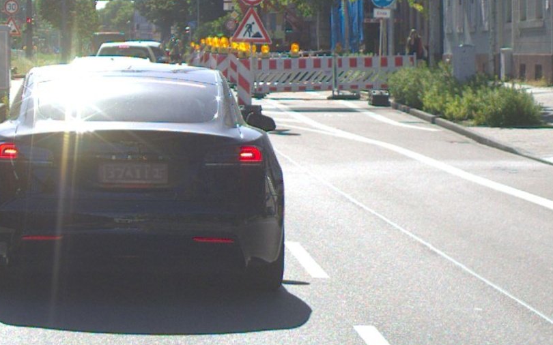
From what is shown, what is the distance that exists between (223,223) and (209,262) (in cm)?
24

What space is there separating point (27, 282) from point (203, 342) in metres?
2.20

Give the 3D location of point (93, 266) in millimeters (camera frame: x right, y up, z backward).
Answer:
(-1066, -543, -13589)

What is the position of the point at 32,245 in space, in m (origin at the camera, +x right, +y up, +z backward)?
(-1.37, -0.41, -13.08)

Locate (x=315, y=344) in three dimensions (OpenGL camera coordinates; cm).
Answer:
(20, -89, -1231)

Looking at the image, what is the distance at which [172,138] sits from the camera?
1355 centimetres

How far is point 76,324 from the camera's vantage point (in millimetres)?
12902

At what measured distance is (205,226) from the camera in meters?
13.6

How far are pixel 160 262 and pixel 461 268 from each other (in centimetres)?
409

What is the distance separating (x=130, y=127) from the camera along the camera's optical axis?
44.9 feet

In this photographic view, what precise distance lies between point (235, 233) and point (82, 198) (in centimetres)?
91

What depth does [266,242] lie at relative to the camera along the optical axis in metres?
13.6

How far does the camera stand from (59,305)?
1384 centimetres

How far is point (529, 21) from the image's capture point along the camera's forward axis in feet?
227

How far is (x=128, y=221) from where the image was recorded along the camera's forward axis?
530 inches

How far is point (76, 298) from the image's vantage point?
1429cm

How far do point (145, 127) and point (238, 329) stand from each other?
4.75 ft
